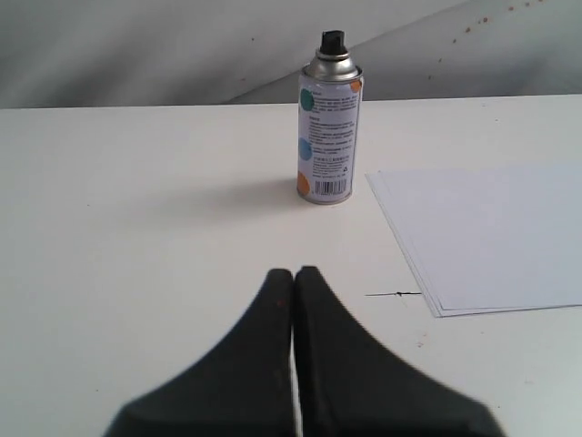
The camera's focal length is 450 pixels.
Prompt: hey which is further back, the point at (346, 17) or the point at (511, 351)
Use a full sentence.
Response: Depth comparison of the point at (346, 17) and the point at (511, 351): the farther is the point at (346, 17).

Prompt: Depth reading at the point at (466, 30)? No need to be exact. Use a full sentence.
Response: From the lens, the point at (466, 30) is about 73 centimetres away.

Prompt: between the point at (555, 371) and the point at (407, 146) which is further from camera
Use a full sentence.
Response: In this photo, of the point at (555, 371) and the point at (407, 146), the more distant one is the point at (407, 146).

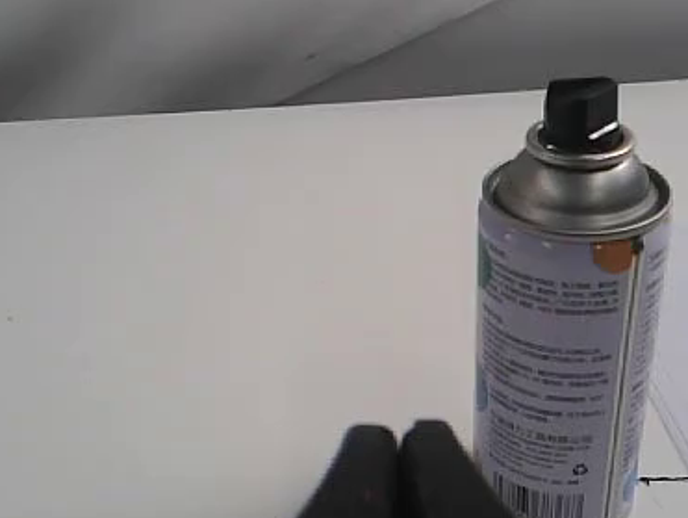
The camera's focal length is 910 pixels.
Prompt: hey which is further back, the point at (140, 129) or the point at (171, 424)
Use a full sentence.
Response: Depth comparison of the point at (140, 129) and the point at (171, 424): the farther is the point at (140, 129).

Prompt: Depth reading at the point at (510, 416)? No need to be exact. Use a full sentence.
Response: From the lens, the point at (510, 416) is about 30 centimetres away.

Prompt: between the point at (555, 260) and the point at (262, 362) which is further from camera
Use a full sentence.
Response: In this photo, of the point at (555, 260) and the point at (262, 362), the more distant one is the point at (262, 362).

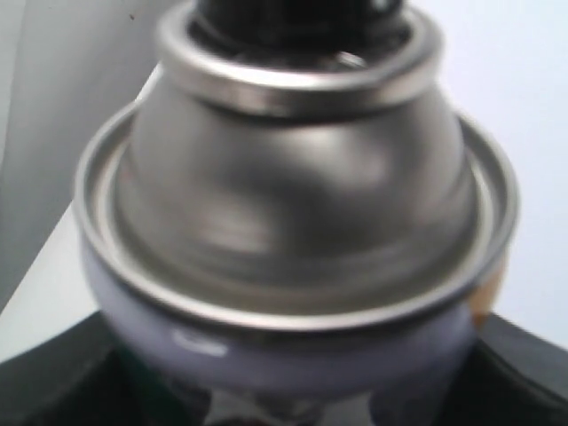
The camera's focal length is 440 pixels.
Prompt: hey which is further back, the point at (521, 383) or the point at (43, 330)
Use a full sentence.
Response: Depth comparison of the point at (521, 383) and the point at (43, 330): the farther is the point at (43, 330).

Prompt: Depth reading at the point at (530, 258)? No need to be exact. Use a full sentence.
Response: From the lens, the point at (530, 258) is about 21 centimetres away.

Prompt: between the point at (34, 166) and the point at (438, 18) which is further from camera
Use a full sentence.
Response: In this photo, of the point at (34, 166) and the point at (438, 18), the more distant one is the point at (34, 166).

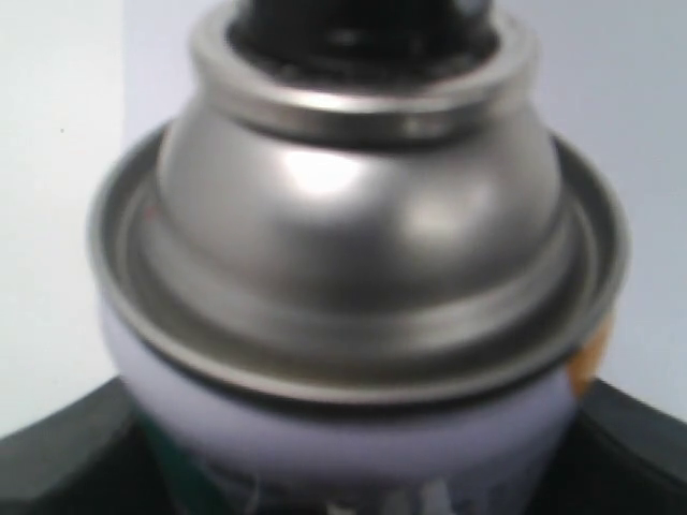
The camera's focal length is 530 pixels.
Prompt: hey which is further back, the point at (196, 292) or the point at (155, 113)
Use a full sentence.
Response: Depth comparison of the point at (196, 292) and the point at (155, 113): the farther is the point at (196, 292).

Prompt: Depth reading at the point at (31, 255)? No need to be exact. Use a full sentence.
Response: From the lens, the point at (31, 255) is about 23 centimetres away.

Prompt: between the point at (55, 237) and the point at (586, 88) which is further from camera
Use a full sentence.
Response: In this photo, of the point at (55, 237) and the point at (586, 88), the more distant one is the point at (55, 237).

